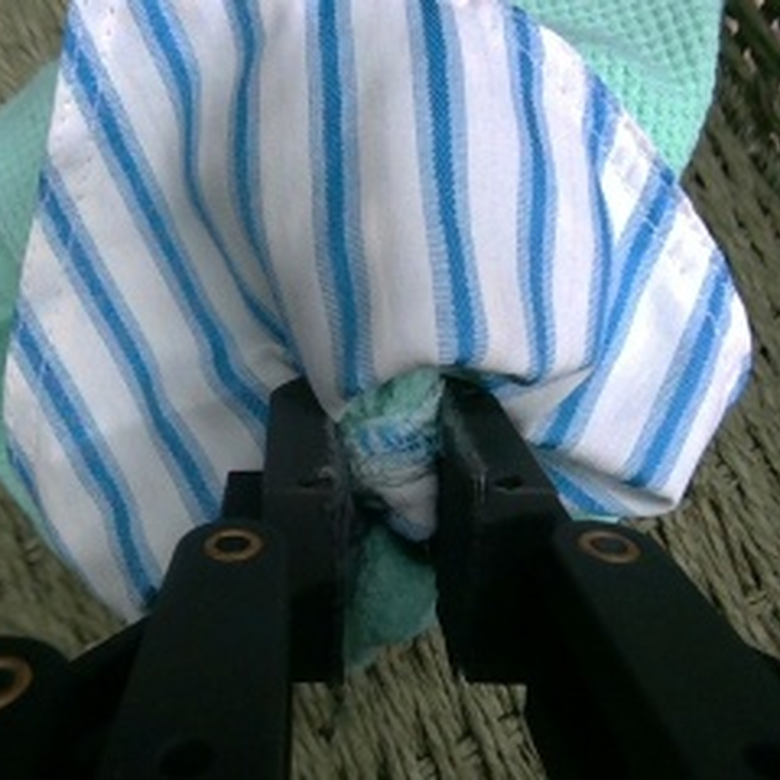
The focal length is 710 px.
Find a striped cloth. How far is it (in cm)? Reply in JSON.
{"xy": [359, 209], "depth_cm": 8.5}
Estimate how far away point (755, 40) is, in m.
0.17
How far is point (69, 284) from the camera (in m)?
0.10
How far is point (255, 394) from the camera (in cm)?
10.7
